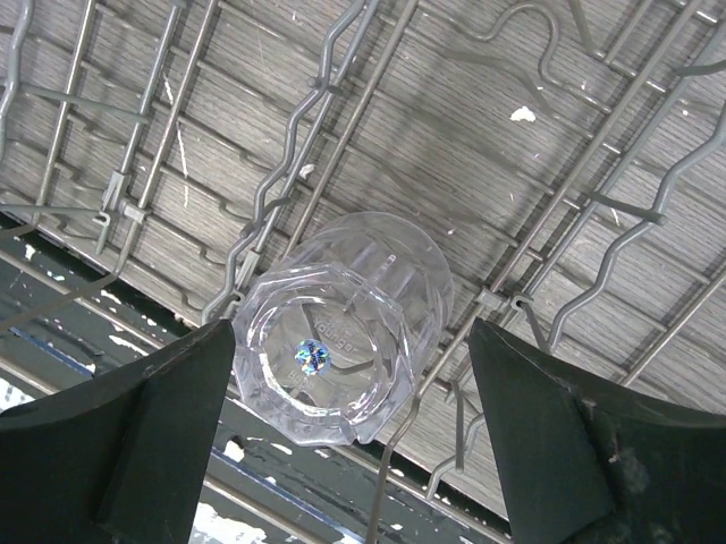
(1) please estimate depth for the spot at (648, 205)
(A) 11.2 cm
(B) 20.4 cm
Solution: (B)
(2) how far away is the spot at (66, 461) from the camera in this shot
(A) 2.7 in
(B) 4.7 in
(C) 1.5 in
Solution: (A)
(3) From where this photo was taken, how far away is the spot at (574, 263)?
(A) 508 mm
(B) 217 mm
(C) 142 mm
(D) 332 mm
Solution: (B)
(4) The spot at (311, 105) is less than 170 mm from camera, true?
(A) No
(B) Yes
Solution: (A)
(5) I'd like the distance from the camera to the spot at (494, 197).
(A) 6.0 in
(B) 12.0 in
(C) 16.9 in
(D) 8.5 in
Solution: (D)
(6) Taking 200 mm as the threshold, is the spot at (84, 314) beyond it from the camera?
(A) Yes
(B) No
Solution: (A)
